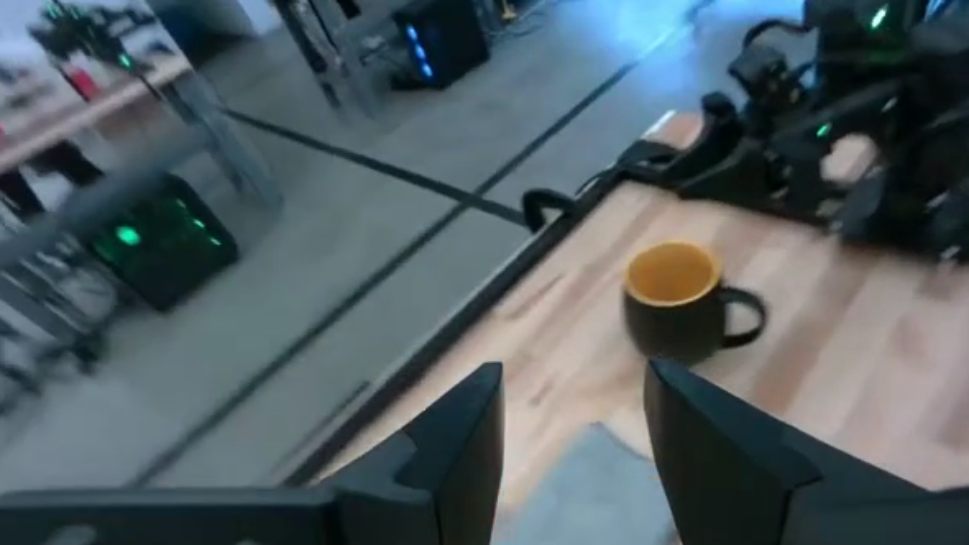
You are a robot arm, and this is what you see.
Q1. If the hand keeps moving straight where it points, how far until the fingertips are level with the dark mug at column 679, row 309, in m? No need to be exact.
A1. 0.35

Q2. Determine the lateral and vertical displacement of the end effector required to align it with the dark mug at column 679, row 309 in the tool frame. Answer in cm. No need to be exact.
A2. right 13, down 13

